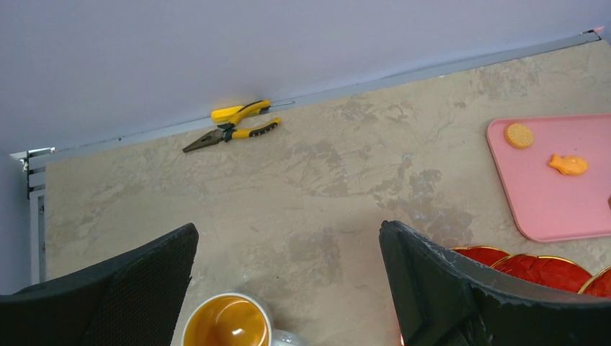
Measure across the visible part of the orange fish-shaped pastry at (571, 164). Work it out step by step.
True size ≈ 6.5 cm
Edges: (548, 163), (587, 166)
Size in pixels = √((587 − 548)² + (166 − 163)²) = 39 px
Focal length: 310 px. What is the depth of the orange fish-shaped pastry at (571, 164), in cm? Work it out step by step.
Depth = focal length × true size ÷ size in pixels = 310 × 6.5 ÷ 39 = 51.7 cm
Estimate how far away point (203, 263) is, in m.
0.436
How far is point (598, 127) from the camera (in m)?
0.572
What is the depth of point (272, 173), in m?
0.493
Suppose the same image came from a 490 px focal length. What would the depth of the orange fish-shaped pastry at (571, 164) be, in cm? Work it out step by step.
Depth = focal length × true size ÷ size in pixels = 490 × 6.5 ÷ 39 = 81.7 cm
